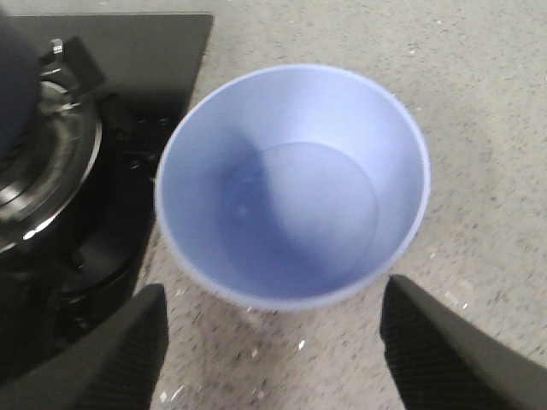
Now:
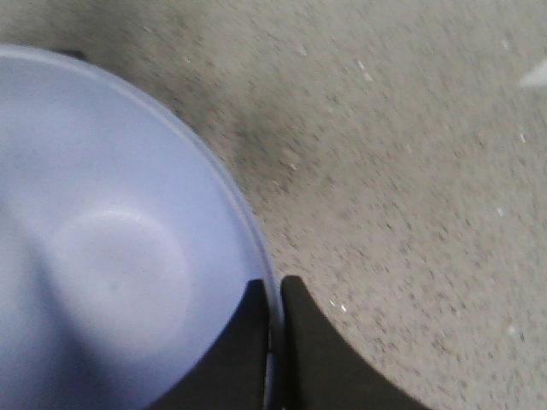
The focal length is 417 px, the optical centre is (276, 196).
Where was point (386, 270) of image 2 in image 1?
[466, 175]
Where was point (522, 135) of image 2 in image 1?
out of view
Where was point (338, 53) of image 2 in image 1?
[420, 16]
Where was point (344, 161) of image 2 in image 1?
[425, 91]
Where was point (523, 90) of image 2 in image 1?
out of view
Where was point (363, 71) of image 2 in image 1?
[442, 28]
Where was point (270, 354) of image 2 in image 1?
on the gripper
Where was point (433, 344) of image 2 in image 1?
[517, 240]
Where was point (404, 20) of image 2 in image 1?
out of view
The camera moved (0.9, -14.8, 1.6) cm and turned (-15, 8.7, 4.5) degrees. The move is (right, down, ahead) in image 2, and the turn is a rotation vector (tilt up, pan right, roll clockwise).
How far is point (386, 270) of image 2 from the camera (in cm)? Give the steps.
Match in image 1: (466, 175)
Lens distortion: small
With the camera's turn undone = (466, 175) rotated by (15, -8.7, -4.5) degrees = (395, 53)
Shift in y = 53 - 270 = -217 px
Pixels from centre = 53 - 196 = -143 px
Depth = (focal length * move down - pixels from centre * move ahead) / shift = (417 * (-14.8) - (-143) * 1.6) / (-217) = (-6171.6 - (-228.8)) / (-217) = -5942.8 / (-217) = 27.4 cm
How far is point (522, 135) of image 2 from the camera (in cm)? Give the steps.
Match in image 1: out of view, so can't triangulate
Depth: about 29.2 cm
